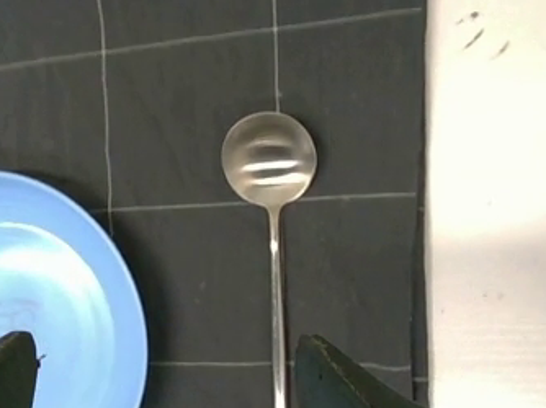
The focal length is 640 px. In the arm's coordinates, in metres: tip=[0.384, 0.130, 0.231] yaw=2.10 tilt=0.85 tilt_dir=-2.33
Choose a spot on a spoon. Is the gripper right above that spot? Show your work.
Spoon: at (272, 206)
Going straight down, the gripper lands at: (295, 278)
Error right in the image ≈ -0.013 m
Error up in the image ≈ 0.039 m
Image right, in the arm's axes = (cos(yaw), sin(yaw)) = (cos(2.10), sin(2.10)) = (-0.505, 0.863)
Image up, in the arm's axes = (-sin(yaw), cos(yaw)) = (-0.863, -0.505)
Move = error right · image right + error up · image up = -0.013 · (-0.505, 0.863) + 0.039 · (-0.863, -0.505) = (-0.027, -0.031) m
New position = tip + move = (0.384, 0.130) + (-0.027, -0.031) = (0.357, 0.099) m
Distance to move = √((-0.027)² + (-0.031)²) = 0.041 m
Lined up (within 0.02 m)? 0.041 ≥ 0.02, so no
